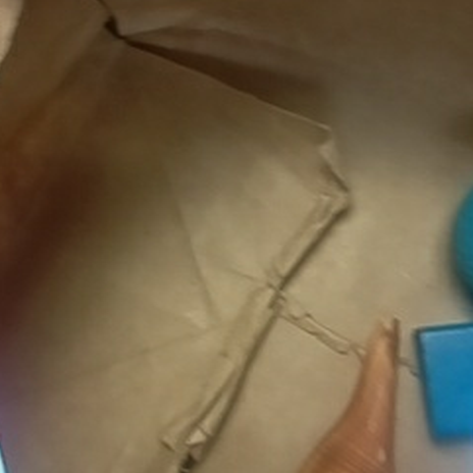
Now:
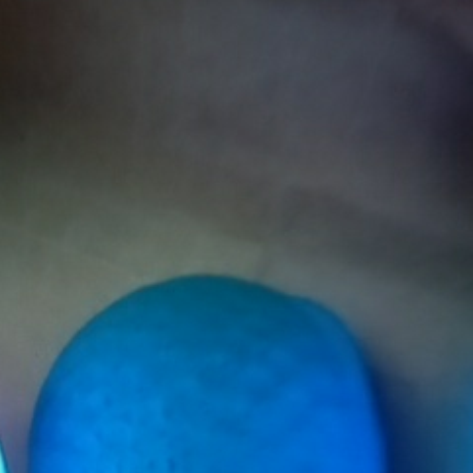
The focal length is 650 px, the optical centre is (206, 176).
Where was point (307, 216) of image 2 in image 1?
out of view
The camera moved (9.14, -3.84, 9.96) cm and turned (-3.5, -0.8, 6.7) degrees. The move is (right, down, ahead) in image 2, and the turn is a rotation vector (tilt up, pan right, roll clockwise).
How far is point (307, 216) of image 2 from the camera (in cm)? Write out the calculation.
Match in image 1: out of view, so can't triangulate
Depth by eye ≈ 9.2 cm
